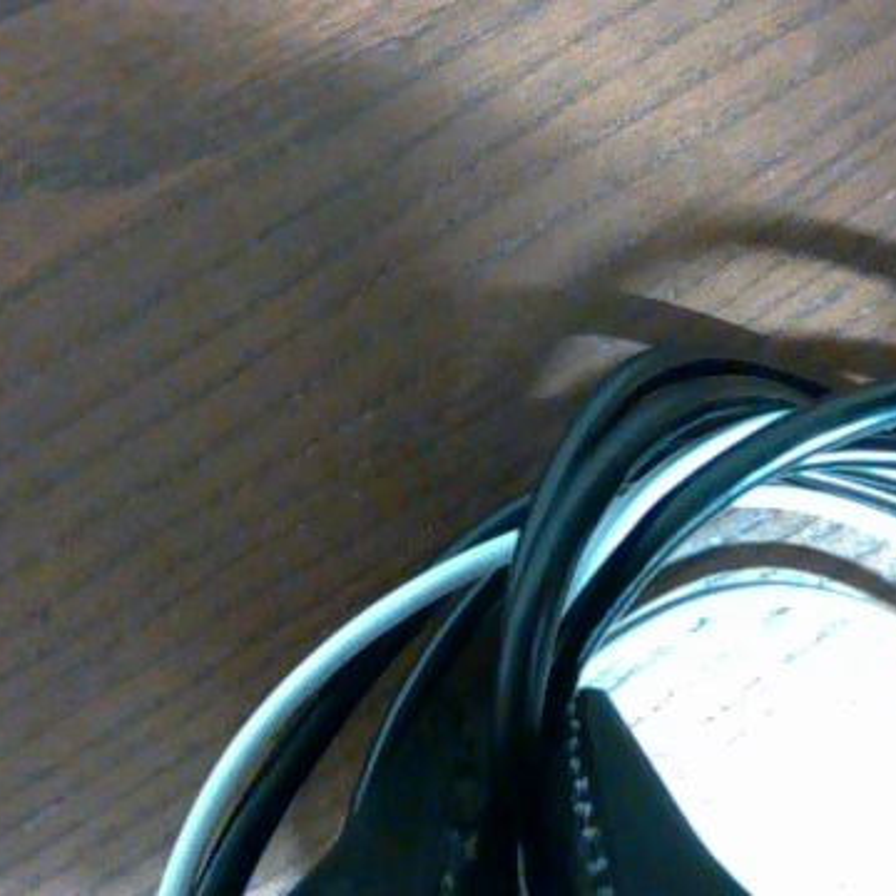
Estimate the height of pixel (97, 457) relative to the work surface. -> About 0.000 metres
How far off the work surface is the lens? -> About 0.097 metres
